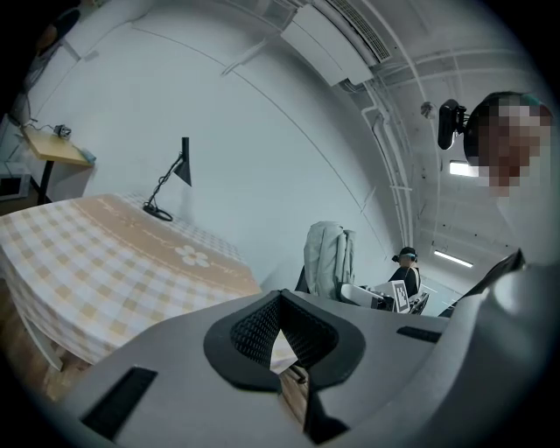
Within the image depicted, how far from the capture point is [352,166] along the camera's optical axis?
1.663 m

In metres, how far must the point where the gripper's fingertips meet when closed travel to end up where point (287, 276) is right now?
1.600

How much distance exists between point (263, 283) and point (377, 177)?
99.32 inches

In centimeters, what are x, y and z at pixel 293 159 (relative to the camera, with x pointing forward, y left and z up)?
(127.7, -14.3, 67.2)

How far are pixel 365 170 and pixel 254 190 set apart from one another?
1.798m

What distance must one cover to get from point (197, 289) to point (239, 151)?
42.58 inches

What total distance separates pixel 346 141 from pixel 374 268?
9.426 ft

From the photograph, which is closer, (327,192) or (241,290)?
(241,290)

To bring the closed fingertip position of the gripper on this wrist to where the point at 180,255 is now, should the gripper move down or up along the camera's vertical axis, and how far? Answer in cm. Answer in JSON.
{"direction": "down", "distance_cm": 8.6}

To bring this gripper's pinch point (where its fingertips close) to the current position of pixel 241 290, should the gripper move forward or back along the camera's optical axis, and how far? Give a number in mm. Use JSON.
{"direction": "forward", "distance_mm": 467}

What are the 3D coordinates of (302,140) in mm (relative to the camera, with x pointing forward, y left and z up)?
(1268, -243, 906)

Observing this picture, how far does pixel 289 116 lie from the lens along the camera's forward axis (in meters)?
1.145

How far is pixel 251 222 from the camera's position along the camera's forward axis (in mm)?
1241

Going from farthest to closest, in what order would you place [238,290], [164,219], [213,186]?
[213,186]
[164,219]
[238,290]

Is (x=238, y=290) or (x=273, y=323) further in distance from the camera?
(x=238, y=290)

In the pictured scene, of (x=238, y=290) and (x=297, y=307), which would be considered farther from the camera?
(x=238, y=290)

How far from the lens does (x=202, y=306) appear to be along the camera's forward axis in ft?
1.127

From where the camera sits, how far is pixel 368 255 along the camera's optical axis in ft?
7.908

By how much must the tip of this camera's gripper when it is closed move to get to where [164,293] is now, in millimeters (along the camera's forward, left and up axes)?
(176, 340, -146)

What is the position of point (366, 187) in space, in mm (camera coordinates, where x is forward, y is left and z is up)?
(1892, -1410, 606)

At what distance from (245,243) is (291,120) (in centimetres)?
135.8

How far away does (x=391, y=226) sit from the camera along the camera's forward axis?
8.752 ft

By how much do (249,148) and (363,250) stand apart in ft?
8.209

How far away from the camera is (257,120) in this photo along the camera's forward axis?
103.2 centimetres

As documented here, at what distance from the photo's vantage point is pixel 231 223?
115.8cm

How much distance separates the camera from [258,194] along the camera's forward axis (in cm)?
120.8

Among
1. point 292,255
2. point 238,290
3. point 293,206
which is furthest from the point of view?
point 292,255
